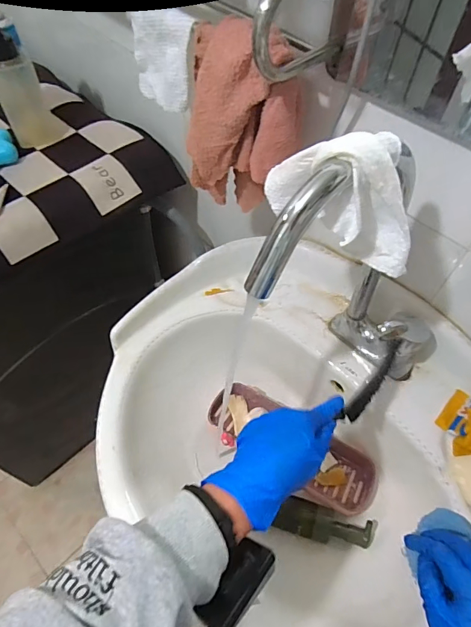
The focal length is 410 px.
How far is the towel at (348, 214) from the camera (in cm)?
33.2
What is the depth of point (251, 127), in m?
0.44
